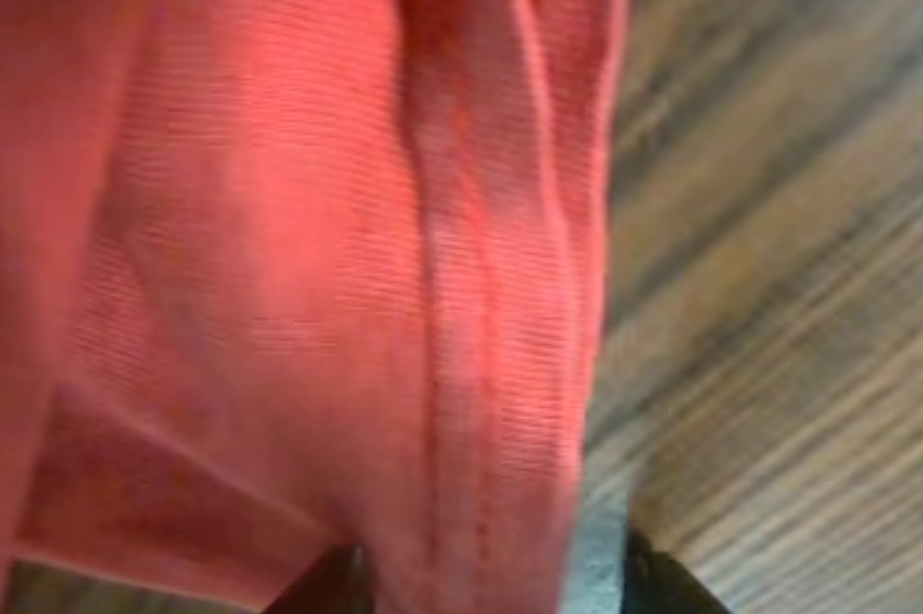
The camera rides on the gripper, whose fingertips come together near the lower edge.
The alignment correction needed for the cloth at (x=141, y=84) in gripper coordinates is 3 cm left and 5 cm up.
